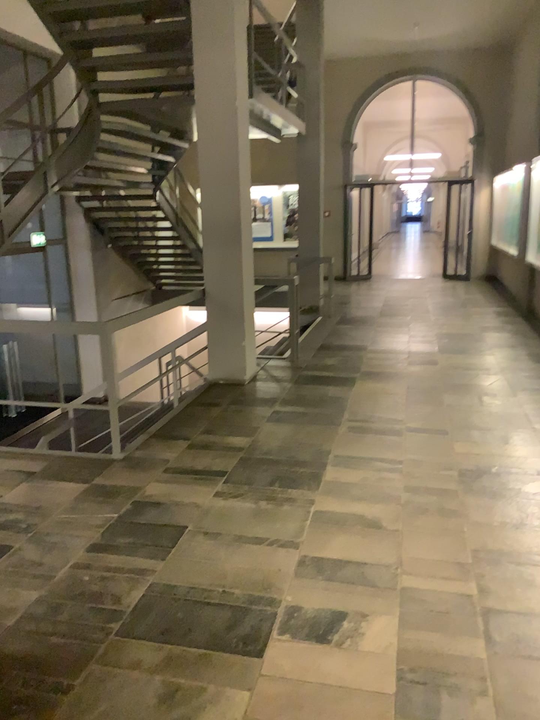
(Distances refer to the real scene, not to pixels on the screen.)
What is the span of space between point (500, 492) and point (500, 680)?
1466mm

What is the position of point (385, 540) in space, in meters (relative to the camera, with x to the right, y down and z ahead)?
(0.56, 0.90, 2.86)

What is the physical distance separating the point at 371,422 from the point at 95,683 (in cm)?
281

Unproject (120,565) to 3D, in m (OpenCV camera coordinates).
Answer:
(-0.66, 0.95, 2.67)

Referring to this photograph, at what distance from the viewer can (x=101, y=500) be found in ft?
10.9

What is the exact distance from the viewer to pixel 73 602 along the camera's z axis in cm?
241

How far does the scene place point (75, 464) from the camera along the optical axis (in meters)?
3.79

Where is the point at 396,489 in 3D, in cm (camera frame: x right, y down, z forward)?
(73, 78, 338)

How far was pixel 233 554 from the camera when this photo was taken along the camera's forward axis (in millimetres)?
2746

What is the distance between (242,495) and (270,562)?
28.1 inches

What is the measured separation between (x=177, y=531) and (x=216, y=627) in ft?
2.53

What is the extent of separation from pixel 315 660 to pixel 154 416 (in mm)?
2801

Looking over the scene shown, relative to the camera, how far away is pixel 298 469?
3.67 meters

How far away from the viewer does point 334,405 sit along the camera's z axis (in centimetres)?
473

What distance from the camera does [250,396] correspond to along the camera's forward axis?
16.2 ft

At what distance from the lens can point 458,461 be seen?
3727 millimetres

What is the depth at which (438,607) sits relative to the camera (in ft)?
7.72

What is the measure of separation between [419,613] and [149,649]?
3.39 ft
